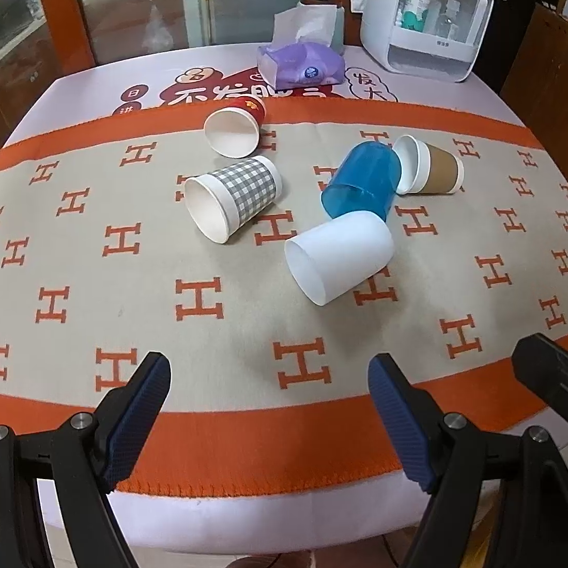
Suppose a hand passes sideways just in front of the lens, blocking the white plastic cup located at [337, 255] earlier than the red paper cup located at [233, 126]. From which side, left or right, did it enter? -> right
Using the usual image convention with the origin at the top-left corner, which has a smaller row index: the red paper cup located at [233, 126] or the white plastic cup located at [337, 255]? -> the red paper cup
After the wrist spins the camera half a turn around its viewing axis, where would the red paper cup located at [233, 126] be relative to the blue translucent cup located at [366, 180]: right or left? -> right
